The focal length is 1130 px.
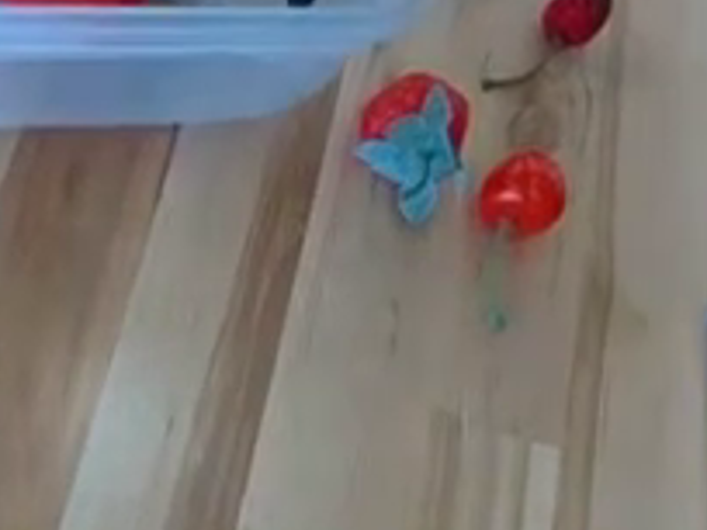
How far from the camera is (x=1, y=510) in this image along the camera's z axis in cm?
26.3

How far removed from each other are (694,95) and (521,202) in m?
0.101

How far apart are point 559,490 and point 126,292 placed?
0.438ft

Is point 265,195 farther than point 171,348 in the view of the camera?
Yes

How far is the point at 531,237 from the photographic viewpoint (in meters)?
0.359

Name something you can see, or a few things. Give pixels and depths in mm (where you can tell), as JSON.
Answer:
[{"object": "clear tupperware", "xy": [74, 60]}, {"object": "cherry", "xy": [577, 15], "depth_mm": 393}]

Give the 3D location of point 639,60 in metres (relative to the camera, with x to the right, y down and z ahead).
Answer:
(0.095, -0.068, 0.414)

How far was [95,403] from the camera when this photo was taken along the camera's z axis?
0.284 m

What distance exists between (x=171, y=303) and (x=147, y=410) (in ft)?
0.107

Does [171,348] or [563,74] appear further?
[563,74]

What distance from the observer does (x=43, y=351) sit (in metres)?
0.286

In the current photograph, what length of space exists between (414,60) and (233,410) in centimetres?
14.0

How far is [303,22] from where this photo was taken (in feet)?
0.900

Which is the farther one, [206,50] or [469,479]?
[469,479]

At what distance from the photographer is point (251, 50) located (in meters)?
0.272

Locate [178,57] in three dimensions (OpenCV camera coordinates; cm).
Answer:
(-4.3, -4.9, 27.3)

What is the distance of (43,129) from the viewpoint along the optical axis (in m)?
0.317

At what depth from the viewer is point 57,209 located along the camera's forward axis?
12.07 inches
